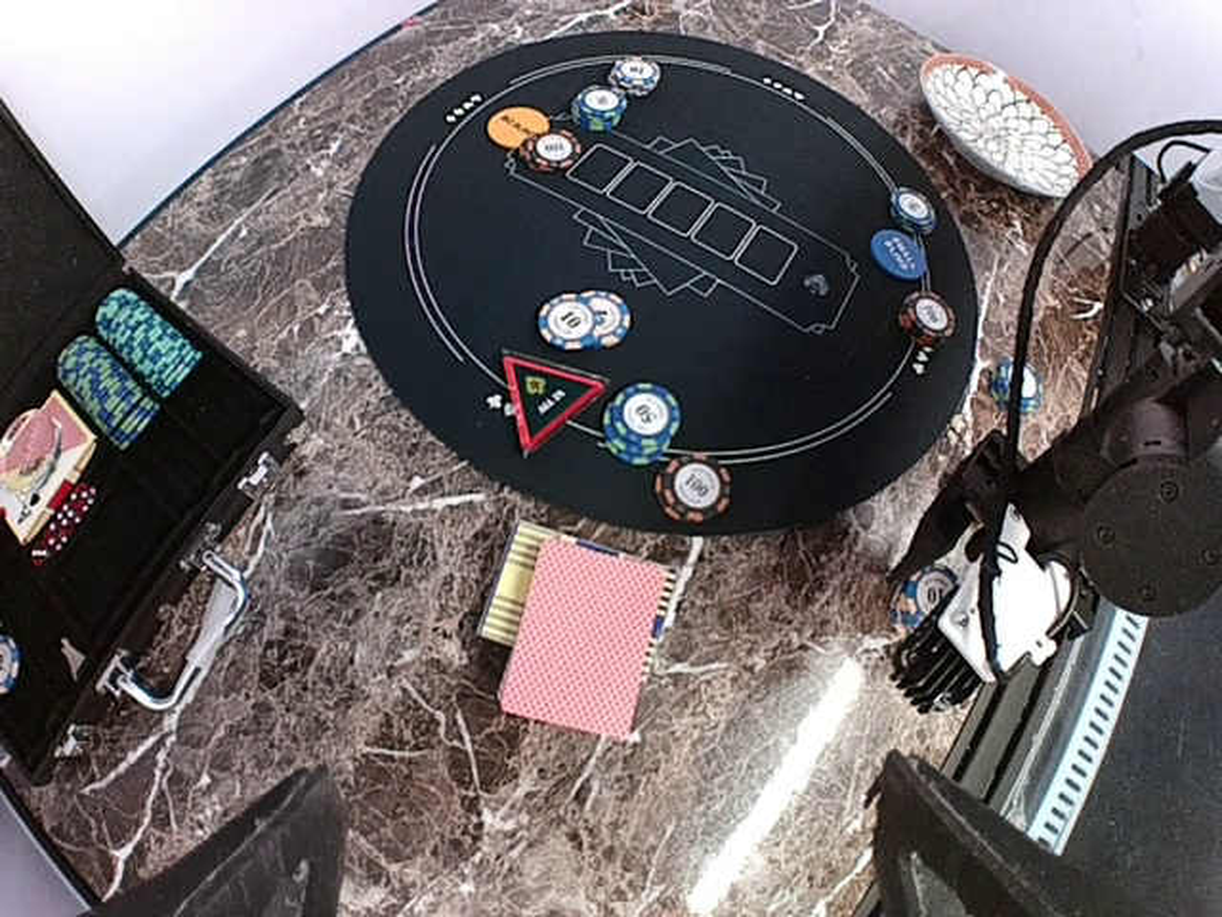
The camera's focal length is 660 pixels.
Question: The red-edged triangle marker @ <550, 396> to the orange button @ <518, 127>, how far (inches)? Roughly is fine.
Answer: around 10 in

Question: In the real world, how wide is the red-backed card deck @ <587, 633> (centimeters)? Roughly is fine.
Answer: around 6 cm

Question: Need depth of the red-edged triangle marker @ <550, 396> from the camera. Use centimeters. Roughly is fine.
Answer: around 39 cm

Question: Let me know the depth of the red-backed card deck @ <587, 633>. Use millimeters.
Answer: around 313 mm

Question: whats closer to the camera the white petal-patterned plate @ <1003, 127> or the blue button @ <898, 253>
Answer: the blue button

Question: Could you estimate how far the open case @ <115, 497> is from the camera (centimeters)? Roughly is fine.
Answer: around 34 cm

